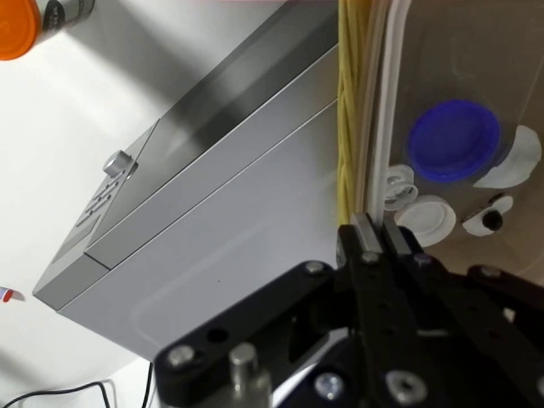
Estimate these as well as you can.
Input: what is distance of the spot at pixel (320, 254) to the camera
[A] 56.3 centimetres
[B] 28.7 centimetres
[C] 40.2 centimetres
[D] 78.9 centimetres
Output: [B]
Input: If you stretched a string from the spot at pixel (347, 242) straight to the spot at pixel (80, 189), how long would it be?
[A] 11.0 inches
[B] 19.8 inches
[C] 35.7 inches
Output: [B]
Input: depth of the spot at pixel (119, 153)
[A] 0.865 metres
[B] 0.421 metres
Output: [B]
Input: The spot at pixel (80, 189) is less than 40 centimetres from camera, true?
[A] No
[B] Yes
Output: [A]
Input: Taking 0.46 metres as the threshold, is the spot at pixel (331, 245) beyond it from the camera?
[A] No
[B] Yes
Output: [A]
